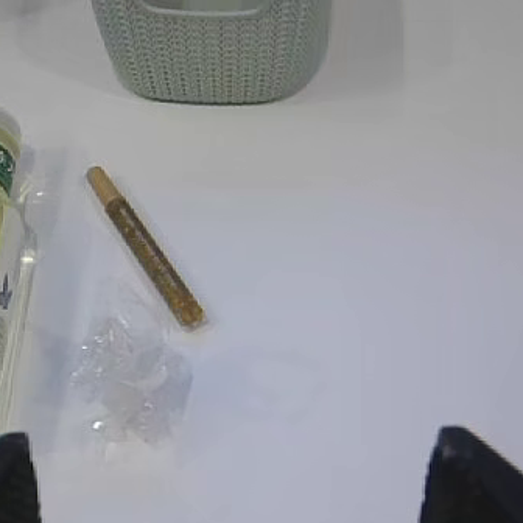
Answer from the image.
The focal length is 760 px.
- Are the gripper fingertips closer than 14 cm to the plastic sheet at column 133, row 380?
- Nope
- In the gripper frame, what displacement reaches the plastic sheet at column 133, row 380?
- Left by 4.4 cm, down by 12.5 cm, forward by 23.0 cm
